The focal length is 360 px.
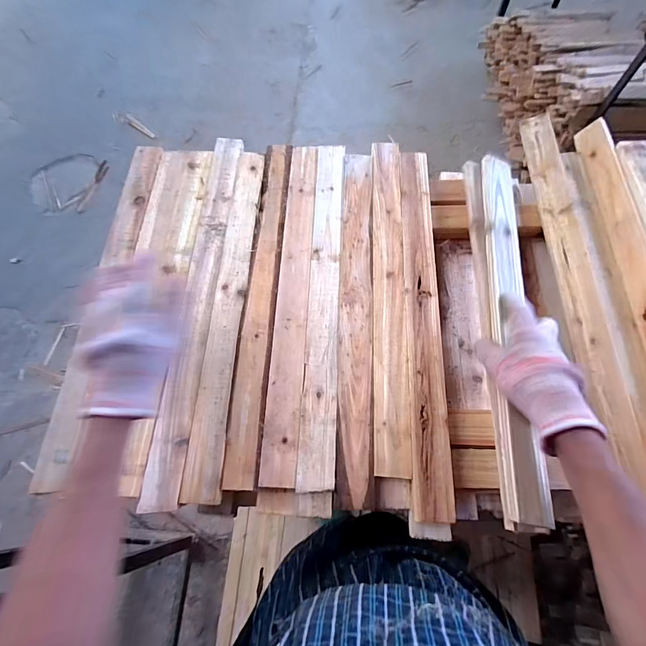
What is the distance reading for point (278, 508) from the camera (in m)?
0.388

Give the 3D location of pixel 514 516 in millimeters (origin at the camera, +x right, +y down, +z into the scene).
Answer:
(182, 184, 340)

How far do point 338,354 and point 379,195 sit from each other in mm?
248

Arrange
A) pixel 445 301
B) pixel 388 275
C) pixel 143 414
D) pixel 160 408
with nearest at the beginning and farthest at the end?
pixel 143 414 → pixel 160 408 → pixel 388 275 → pixel 445 301

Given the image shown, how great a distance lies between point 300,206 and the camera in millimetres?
521

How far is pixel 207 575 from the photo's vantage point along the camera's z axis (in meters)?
1.642

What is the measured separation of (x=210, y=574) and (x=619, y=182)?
2004 millimetres

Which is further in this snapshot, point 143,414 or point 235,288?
point 235,288

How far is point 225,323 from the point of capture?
17.96 inches

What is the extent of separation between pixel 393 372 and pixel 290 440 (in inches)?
5.63

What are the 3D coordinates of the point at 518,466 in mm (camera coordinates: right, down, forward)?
(196, 145, 359)

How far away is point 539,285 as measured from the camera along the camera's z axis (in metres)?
0.520

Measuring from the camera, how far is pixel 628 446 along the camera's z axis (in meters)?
0.389

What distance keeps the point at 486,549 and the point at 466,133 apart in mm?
2465

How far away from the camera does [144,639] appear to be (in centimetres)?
142.2

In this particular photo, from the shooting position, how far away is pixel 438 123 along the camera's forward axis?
2517 mm

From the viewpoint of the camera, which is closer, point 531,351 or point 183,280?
point 531,351

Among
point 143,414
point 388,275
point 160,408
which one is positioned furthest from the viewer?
point 388,275

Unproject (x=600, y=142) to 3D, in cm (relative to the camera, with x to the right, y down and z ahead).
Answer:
(41.6, -27.1, 53.6)

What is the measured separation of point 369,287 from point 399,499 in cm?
25.2

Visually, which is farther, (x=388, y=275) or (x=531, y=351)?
(x=388, y=275)

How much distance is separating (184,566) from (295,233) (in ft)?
5.445

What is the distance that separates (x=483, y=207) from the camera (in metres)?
0.506
